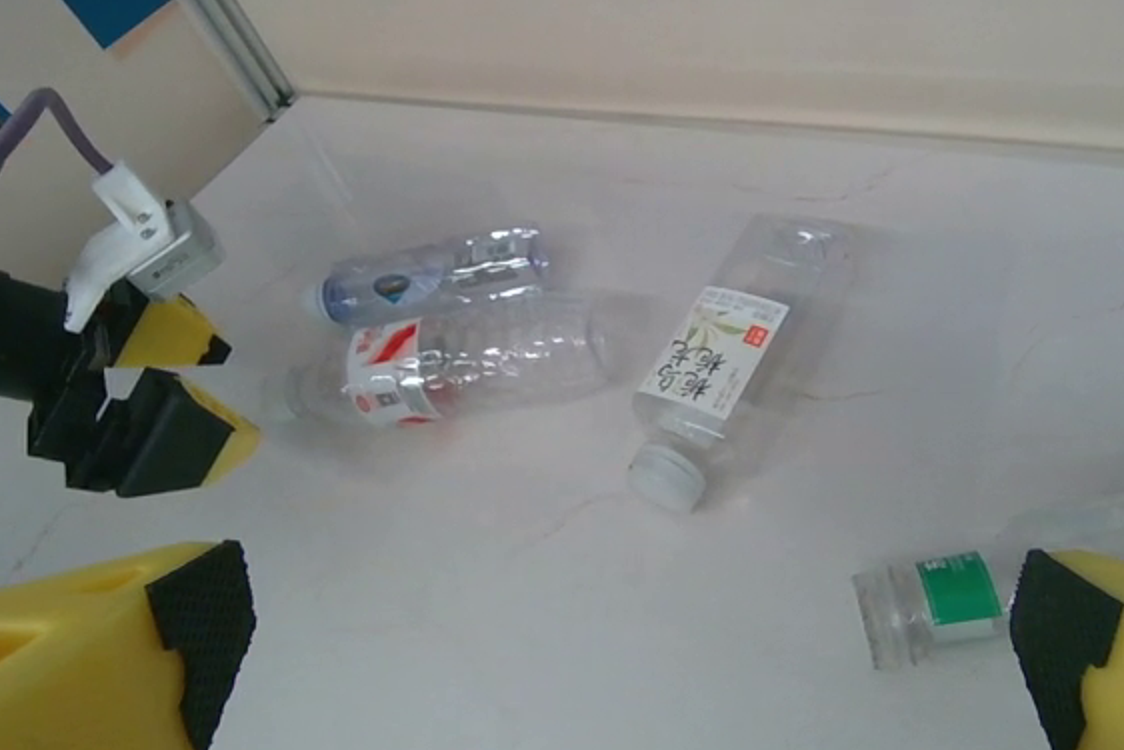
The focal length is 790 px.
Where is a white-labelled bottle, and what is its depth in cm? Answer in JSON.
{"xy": [707, 385], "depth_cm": 41.9}
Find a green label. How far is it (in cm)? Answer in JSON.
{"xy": [959, 589], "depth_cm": 32.1}
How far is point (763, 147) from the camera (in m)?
0.616
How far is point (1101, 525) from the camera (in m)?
0.368
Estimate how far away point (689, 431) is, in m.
0.415
